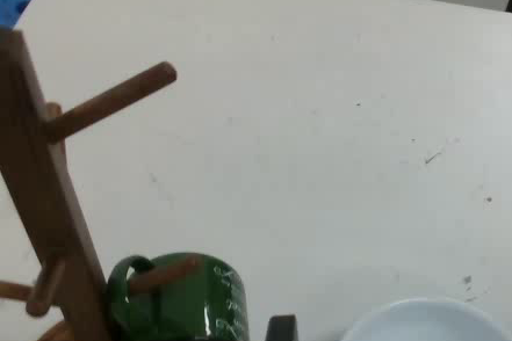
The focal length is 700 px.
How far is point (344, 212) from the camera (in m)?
0.65
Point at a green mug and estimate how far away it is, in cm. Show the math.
Pixel: (184, 334)
Edge pixels: (119, 331), (248, 329)
Span in pixels = √((248 - 119)² + (331 - 329)²) = 129 px
True span ≈ 7.7 cm
Distance = focal length · true span / span in pixels = 700 · 7.7 / 129 = 41.8 cm
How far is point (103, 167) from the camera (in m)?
0.64
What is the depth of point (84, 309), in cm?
39.3
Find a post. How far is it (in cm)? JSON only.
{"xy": [0, 78], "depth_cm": 26.5}
